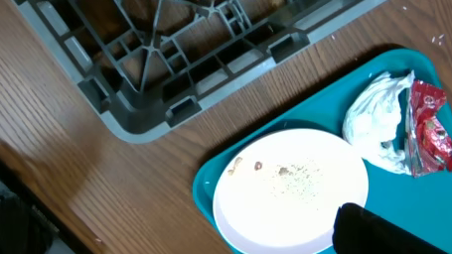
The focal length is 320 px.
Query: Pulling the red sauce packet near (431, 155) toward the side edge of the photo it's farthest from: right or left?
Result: Left
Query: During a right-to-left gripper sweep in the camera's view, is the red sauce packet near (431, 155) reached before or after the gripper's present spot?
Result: Before
